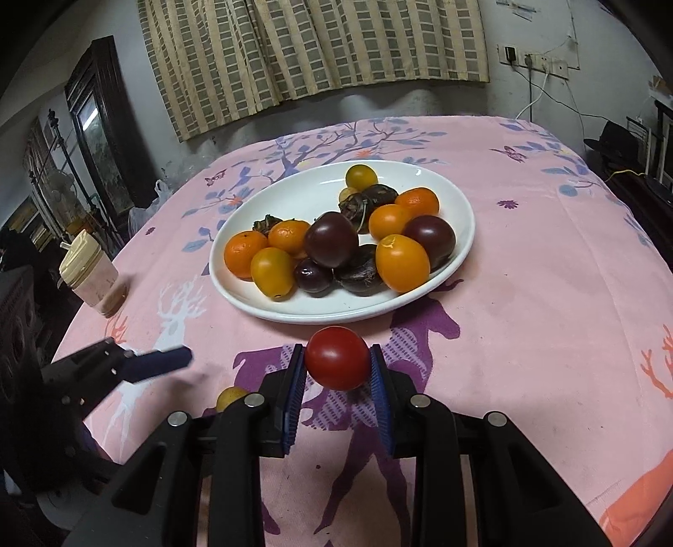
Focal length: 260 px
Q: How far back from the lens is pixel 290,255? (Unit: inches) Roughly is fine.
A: Estimated at 8 inches.
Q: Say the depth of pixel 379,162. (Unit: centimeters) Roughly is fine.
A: Somewhere near 31 centimeters.
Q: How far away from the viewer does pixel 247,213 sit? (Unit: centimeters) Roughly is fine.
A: It's 29 centimeters away.
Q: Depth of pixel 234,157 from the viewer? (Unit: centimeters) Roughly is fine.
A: Its depth is about 59 centimeters.
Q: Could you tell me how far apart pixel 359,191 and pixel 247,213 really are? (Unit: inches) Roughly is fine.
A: I'd say 5 inches.
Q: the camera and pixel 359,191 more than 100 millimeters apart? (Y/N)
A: Y
